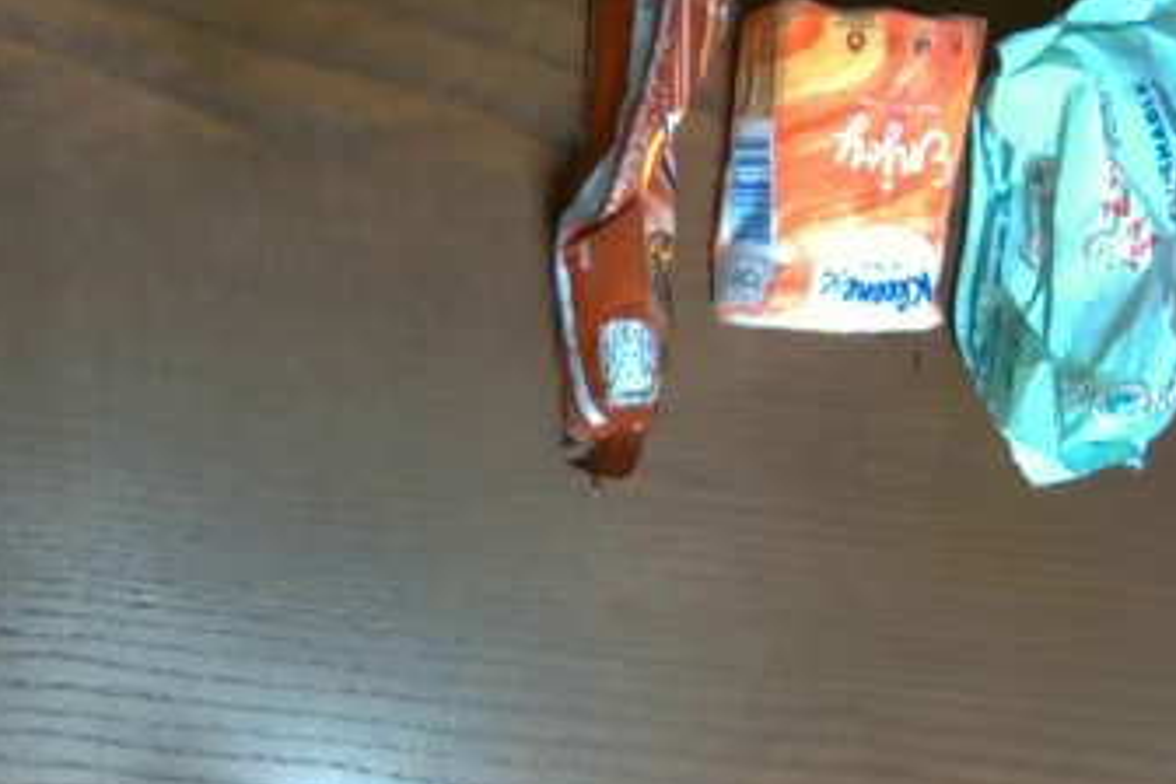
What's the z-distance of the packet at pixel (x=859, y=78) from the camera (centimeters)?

25.7 cm.

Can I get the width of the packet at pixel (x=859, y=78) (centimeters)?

5.4 cm.

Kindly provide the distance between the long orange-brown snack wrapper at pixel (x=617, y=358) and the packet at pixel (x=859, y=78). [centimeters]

8.5 cm.

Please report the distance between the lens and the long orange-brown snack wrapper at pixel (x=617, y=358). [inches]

10.0 in.

